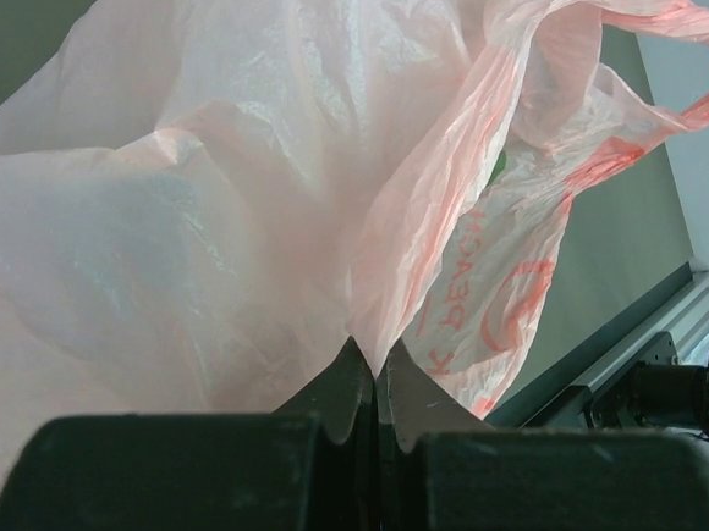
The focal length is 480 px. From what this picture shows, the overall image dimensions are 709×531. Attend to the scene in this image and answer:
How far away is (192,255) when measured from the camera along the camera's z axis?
9.00 inches

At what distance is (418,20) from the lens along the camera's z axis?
0.226m

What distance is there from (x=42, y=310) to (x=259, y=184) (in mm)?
110

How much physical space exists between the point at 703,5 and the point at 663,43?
0.182ft

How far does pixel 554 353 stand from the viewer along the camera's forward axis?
43.2 centimetres

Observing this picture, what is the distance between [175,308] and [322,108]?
11.7cm

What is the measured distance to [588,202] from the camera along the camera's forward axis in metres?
0.495

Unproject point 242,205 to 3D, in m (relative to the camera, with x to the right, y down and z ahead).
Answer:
(-0.055, -0.029, 0.237)

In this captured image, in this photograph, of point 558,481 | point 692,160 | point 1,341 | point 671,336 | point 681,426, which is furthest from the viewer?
point 692,160

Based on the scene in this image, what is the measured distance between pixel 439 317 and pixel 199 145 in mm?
163

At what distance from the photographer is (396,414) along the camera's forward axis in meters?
0.083

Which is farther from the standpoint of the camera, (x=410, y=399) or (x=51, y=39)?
(x=51, y=39)

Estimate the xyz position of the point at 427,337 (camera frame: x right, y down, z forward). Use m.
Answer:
(0.044, 0.043, 0.285)

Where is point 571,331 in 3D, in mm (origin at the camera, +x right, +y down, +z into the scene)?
(210, 64, 451)

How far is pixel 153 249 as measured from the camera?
225 mm

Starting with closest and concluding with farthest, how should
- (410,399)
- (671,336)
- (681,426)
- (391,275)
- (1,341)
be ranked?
(410,399) → (391,275) → (1,341) → (681,426) → (671,336)

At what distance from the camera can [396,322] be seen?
115 millimetres

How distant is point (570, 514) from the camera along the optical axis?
1.18 inches

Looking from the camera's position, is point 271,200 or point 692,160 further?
point 692,160

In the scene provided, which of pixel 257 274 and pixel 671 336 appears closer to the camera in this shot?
pixel 257 274

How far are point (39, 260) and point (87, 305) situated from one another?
0.089ft

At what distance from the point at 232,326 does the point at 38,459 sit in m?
0.203

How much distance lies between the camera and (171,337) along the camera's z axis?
0.225 m
